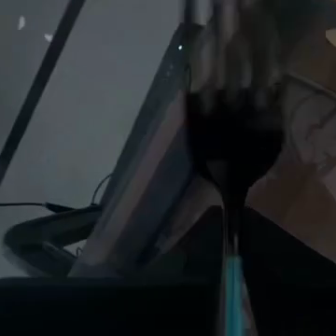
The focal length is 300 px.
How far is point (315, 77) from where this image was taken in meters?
0.175

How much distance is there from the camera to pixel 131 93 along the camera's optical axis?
1198mm

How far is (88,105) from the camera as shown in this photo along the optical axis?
128.0 cm

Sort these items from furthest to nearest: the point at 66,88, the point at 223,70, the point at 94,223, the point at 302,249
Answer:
1. the point at 66,88
2. the point at 94,223
3. the point at 223,70
4. the point at 302,249

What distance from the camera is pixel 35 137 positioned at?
4.580 feet

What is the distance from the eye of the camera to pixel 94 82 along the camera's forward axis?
4.164 feet

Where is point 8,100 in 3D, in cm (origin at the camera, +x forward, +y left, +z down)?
(145.9, 70.7, -30.4)

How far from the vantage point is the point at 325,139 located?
0.172m

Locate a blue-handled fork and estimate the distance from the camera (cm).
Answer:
(230,158), 9.1 cm

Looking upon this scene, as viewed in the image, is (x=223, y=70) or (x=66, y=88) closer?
(x=223, y=70)

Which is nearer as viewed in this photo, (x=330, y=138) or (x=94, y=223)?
(x=330, y=138)

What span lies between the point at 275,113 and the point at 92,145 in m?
1.233

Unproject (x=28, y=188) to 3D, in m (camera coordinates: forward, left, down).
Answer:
(1.412, 0.604, 0.093)

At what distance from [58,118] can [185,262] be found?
138.0cm

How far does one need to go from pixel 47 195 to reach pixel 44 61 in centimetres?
57.8

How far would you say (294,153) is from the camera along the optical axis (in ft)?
0.588

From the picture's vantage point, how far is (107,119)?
1241 mm

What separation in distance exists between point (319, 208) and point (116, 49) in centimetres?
120.0
